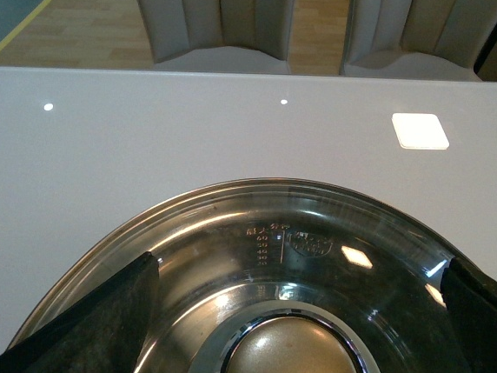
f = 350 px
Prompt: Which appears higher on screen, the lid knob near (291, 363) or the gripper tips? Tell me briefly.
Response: In the 2D image, the gripper tips appear higher than the lid knob near (291, 363).

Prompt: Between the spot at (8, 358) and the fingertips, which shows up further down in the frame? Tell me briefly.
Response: The spot at (8, 358) is further down in the frame.

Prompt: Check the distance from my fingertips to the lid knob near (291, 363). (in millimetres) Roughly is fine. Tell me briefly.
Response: The fingertips are 26 millimeters from the lid knob near (291, 363).

